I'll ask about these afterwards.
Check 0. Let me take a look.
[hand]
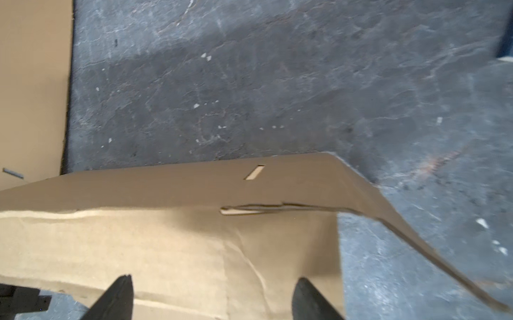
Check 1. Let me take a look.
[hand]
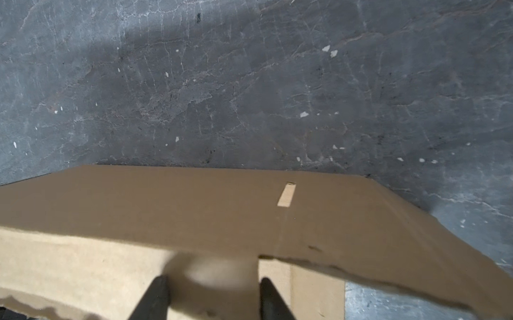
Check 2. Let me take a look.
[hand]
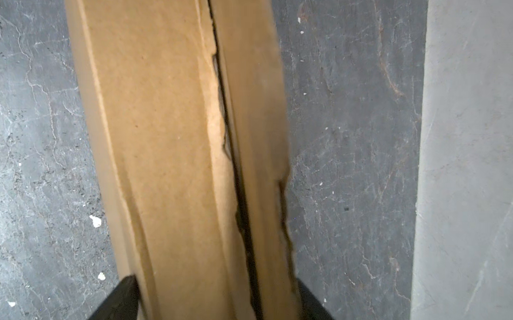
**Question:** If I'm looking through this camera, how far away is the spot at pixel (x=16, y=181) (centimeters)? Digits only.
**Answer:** 17.2

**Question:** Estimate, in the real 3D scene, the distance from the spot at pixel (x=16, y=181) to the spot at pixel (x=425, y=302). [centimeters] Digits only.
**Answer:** 65.5

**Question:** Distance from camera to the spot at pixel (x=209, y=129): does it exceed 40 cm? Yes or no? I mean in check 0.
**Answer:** No.

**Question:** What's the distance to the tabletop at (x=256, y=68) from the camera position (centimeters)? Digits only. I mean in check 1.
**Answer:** 23.1

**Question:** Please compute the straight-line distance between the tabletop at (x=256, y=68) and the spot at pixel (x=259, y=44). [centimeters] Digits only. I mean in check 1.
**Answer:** 2.0

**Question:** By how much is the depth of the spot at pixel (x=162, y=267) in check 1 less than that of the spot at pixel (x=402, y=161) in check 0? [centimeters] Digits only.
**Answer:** 15.2

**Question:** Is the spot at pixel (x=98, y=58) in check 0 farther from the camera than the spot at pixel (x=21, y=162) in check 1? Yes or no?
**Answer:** No.

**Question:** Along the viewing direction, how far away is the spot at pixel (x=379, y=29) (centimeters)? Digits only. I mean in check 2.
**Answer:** 39.7

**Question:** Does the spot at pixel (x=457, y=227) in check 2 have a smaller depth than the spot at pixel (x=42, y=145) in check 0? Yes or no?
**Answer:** No.

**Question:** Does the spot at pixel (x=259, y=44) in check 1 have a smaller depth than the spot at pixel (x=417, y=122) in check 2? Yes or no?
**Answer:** Yes.

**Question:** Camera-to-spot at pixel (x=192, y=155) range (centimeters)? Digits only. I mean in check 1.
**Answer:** 26.0

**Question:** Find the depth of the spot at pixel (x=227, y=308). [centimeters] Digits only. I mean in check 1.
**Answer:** 8.6

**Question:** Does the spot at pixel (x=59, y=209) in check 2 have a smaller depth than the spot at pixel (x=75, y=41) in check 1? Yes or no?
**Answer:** Yes.

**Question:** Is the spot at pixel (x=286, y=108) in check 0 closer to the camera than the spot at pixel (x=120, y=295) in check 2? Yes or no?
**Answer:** No.

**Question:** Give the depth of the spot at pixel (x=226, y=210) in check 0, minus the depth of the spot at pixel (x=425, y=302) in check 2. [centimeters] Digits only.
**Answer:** -41.0

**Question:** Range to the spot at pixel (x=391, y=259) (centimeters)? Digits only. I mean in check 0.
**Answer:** 25.2

